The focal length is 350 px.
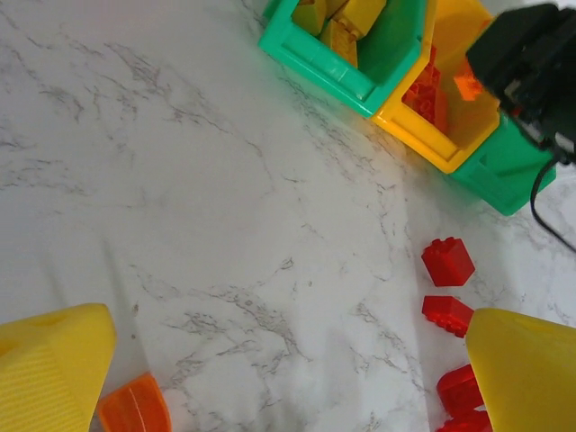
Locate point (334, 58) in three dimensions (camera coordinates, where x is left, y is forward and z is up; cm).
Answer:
(-3.9, 29.0, 12.9)

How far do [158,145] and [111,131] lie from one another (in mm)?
31

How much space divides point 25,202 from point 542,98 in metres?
0.33

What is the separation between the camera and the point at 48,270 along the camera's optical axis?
198mm

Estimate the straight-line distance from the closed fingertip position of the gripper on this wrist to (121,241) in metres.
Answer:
0.17

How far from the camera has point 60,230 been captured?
20.5 centimetres

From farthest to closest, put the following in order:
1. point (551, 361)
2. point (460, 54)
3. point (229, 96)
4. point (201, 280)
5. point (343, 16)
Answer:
point (460, 54) > point (343, 16) > point (229, 96) > point (201, 280) > point (551, 361)

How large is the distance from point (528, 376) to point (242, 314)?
0.673 ft

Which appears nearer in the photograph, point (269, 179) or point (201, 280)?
point (201, 280)

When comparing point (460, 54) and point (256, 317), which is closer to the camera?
point (256, 317)

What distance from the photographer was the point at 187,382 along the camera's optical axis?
227 millimetres

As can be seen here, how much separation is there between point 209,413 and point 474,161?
0.34 meters

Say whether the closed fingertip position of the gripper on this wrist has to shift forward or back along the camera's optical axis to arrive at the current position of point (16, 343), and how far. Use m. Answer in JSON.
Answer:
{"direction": "back", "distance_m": 0.024}

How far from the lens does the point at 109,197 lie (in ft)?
0.73

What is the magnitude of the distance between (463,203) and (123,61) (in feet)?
1.28

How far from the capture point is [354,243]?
0.33 m

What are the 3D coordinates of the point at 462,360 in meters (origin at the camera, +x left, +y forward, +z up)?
(-0.190, 0.378, -0.158)

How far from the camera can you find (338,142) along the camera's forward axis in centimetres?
33.7

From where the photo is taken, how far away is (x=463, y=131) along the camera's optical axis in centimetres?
37.1

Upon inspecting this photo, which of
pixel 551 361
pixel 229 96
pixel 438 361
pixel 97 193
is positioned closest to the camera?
pixel 551 361

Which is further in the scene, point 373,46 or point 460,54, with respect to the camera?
point 460,54

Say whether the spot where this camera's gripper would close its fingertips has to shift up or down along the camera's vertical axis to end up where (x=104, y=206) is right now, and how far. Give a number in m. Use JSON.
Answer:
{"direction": "up", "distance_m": 0.035}

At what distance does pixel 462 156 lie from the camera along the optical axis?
1.189 feet

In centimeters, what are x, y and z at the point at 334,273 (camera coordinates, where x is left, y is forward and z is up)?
(-4.1, 30.7, -5.1)

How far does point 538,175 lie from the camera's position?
0.40 m

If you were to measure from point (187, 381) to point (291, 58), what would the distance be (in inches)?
9.82

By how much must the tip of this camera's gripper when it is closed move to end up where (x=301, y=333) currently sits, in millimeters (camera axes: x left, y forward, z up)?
(-11, 184, -65)
